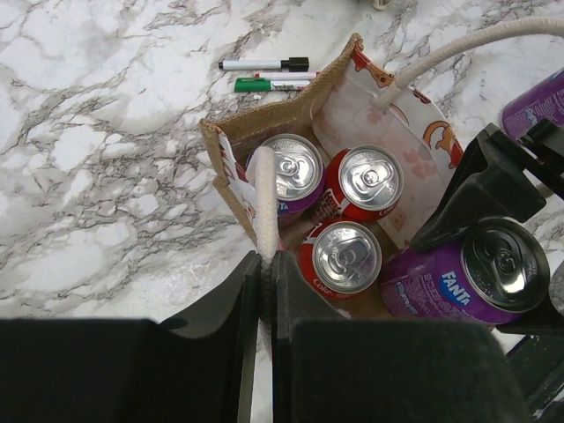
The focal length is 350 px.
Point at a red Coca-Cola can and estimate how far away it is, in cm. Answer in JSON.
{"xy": [365, 175], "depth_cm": 27.0}
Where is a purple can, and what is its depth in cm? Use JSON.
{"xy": [488, 277], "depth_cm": 19.0}
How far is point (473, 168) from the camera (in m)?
0.193
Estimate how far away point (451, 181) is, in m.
0.213
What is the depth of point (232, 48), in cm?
40.4
